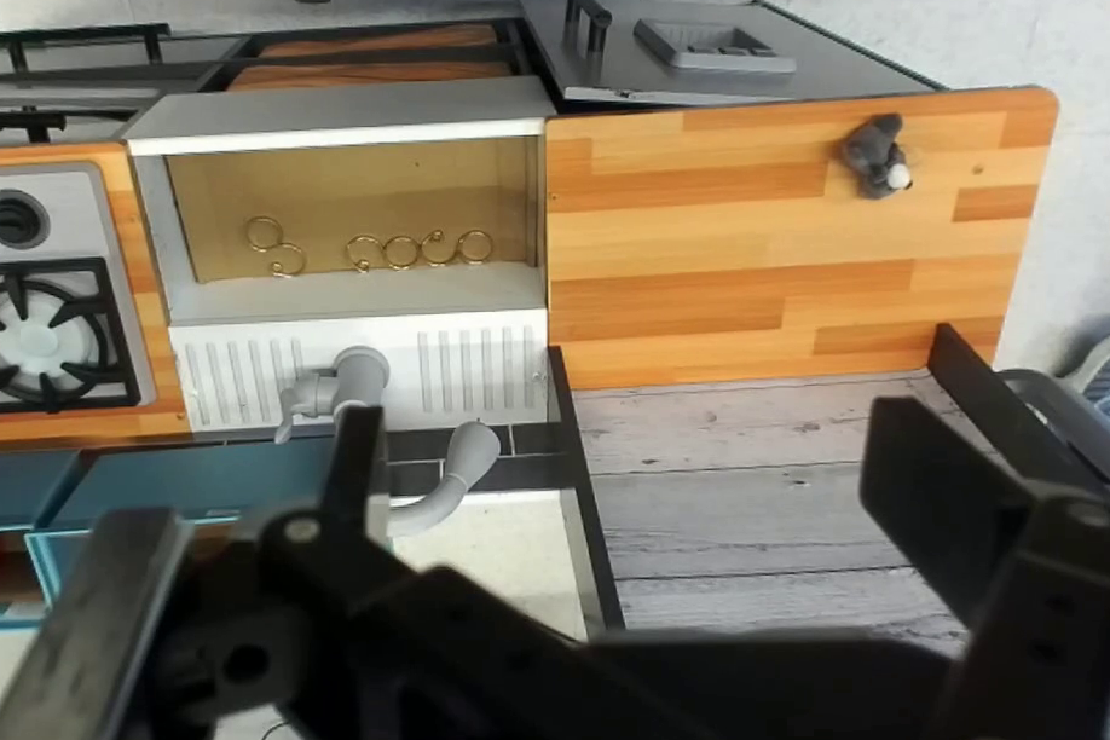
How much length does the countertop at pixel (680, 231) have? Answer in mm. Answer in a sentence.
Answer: Tip to tip, the countertop at pixel (680, 231) measures about 427 millimetres.
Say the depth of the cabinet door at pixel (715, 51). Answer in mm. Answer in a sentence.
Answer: The cabinet door at pixel (715, 51) is at a depth of 861 millimetres.
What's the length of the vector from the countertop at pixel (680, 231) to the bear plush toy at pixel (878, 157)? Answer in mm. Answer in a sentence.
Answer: Measured in 3D, the distance from the countertop at pixel (680, 231) to the bear plush toy at pixel (878, 157) is 167 millimetres.
